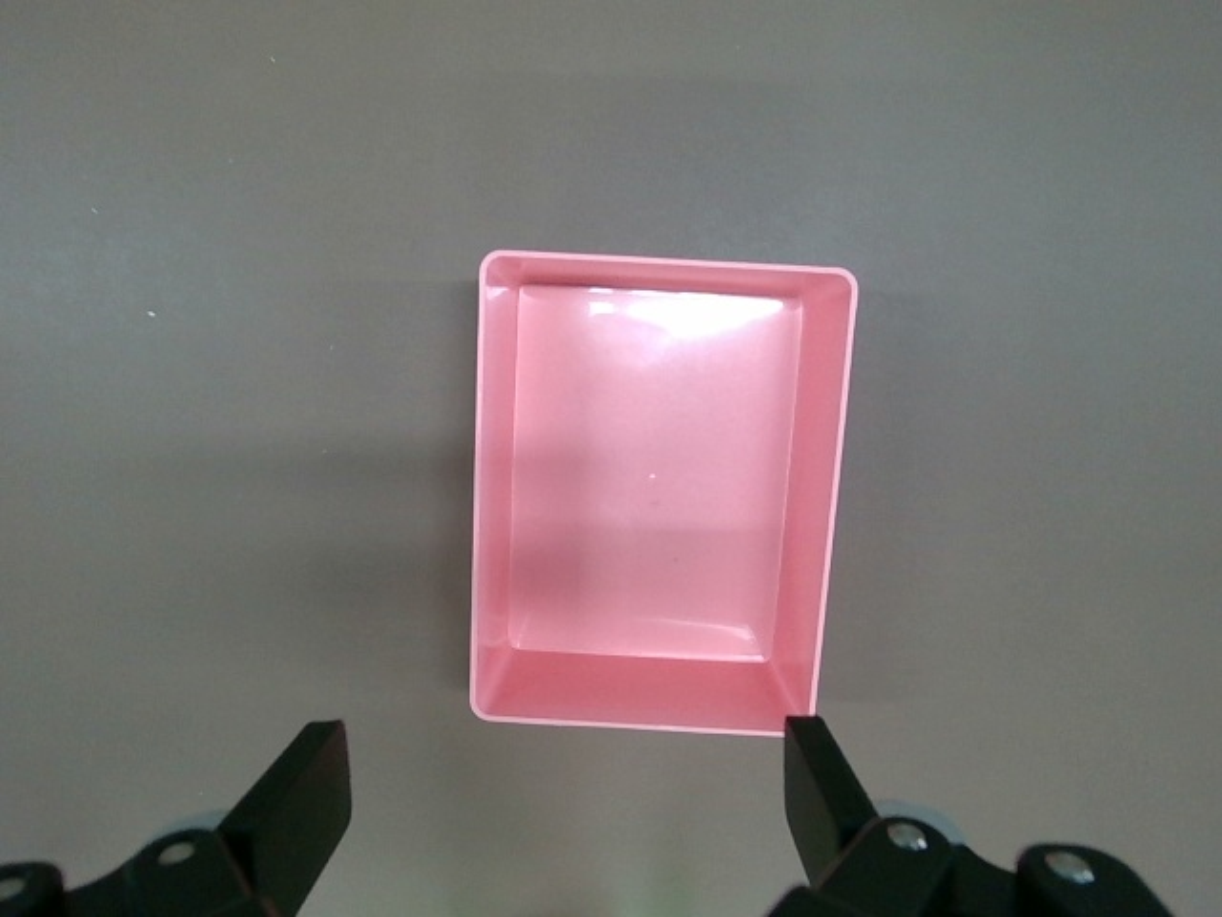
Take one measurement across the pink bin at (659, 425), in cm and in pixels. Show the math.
Actual size ~ 24.4 cm
Edge pixels: (477, 484), (835, 503)
Size in the image = sqrt((835 - 477)**2 + (503 - 484)**2) = 359 px
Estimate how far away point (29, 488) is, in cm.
59.6
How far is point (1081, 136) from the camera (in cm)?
53.9
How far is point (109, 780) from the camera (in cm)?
63.7
